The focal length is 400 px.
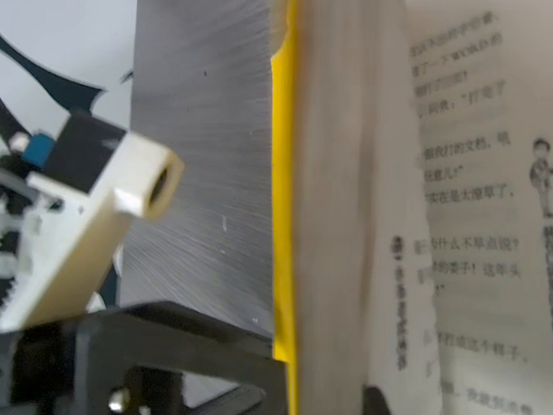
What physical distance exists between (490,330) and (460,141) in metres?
0.059

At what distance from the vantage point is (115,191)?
180 millimetres

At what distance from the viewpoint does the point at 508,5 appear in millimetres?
115

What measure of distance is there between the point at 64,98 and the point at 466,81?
0.490 metres

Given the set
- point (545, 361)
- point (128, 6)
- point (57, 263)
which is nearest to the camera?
point (545, 361)

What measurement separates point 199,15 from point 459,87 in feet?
0.818

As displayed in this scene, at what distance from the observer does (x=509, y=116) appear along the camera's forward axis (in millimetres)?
115

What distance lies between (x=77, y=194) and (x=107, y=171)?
0.014 meters

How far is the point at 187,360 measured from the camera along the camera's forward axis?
15.3 centimetres

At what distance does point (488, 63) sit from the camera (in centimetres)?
12.1

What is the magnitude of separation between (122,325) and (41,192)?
0.069m

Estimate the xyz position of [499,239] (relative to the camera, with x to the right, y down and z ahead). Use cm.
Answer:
(7.1, 1.0, 11.8)

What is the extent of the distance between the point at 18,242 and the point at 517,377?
190 mm

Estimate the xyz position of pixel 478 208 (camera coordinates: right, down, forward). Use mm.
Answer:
(67, 0, 123)

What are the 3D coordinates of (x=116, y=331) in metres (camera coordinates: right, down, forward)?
(-0.051, 0.038, 0.146)

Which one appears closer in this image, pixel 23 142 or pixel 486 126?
pixel 486 126

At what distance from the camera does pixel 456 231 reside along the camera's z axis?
0.427ft

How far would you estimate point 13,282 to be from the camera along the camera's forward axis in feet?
0.582

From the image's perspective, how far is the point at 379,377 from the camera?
0.308 ft

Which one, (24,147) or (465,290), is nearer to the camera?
(465,290)

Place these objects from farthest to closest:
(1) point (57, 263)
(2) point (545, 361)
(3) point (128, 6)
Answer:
(3) point (128, 6) > (1) point (57, 263) > (2) point (545, 361)

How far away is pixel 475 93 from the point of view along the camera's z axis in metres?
0.125
